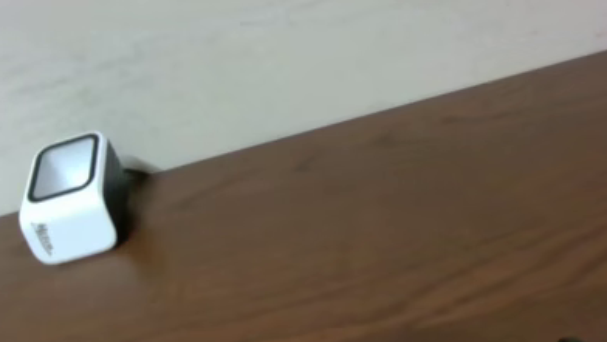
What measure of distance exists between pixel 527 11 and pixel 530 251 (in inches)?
13.43

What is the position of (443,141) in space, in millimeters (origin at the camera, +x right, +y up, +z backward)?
(138, 28, -504)

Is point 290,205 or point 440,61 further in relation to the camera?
point 440,61

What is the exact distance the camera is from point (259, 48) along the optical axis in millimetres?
569

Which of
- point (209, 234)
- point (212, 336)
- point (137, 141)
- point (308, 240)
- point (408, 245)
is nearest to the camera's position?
point (212, 336)

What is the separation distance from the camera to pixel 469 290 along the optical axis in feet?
1.06

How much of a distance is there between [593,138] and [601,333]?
225 millimetres

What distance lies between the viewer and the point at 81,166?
49.4 cm

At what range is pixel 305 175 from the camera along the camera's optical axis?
0.52m

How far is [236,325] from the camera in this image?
34.7 cm

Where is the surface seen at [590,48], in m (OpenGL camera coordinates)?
(0.330, 0.140, -0.599)

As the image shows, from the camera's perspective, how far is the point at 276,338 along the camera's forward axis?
1.070 feet

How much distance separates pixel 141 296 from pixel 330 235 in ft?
0.54

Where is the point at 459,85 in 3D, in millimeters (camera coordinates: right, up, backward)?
(182, 99, -605)

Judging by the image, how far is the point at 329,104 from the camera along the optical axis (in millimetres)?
603

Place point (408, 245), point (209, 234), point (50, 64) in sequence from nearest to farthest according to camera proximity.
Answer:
point (408, 245)
point (209, 234)
point (50, 64)

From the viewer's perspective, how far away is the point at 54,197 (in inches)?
18.40

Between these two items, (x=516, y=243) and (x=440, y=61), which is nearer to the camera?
(x=516, y=243)

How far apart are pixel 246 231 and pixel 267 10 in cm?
24.8

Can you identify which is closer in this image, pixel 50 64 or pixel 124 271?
pixel 124 271

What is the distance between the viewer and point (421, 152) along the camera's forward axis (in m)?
0.50

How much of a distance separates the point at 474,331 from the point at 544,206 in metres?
0.14

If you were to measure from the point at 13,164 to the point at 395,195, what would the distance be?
0.47m
